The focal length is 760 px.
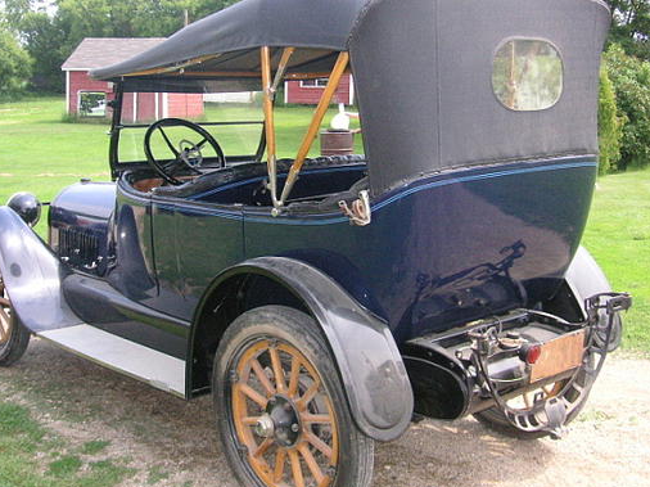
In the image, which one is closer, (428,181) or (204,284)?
(428,181)

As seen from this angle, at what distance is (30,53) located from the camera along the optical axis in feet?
200

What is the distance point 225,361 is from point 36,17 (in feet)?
215

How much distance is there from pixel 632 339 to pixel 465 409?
2.81 metres

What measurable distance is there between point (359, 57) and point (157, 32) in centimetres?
5998

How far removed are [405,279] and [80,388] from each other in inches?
98.9

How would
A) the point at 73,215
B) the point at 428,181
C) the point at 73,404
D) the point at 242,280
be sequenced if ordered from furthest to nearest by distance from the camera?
the point at 73,215 → the point at 73,404 → the point at 242,280 → the point at 428,181

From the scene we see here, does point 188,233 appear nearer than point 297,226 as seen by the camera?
No

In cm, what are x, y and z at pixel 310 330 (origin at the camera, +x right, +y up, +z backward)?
(-6, -32, -282)

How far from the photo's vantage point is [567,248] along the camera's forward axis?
334cm

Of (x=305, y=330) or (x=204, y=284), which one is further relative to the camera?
(x=204, y=284)

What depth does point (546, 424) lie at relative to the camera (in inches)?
128

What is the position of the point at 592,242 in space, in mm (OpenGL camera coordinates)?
(2989, 15, -8529)

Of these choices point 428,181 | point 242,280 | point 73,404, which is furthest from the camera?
point 73,404

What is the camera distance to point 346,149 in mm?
4550

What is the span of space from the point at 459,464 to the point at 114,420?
1.82m

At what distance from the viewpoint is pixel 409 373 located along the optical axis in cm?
306

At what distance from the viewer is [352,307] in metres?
2.86

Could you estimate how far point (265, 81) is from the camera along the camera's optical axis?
316cm

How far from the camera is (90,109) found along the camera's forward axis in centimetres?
3298

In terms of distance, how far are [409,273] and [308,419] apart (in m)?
0.70

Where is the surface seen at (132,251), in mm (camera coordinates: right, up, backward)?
(-1057, -42, -4150)

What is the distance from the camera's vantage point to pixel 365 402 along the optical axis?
8.67 feet
